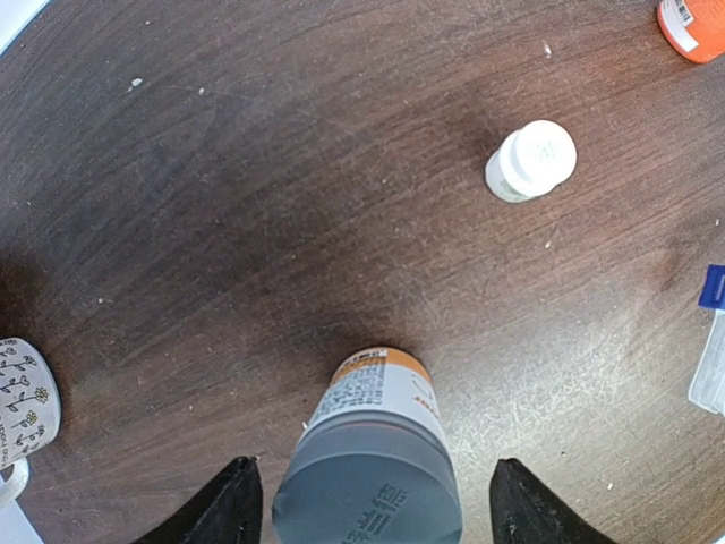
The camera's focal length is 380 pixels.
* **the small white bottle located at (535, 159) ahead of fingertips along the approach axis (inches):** 3.0
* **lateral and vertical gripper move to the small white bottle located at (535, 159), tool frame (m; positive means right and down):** [0.060, -0.076]
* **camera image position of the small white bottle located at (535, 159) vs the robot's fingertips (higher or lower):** higher
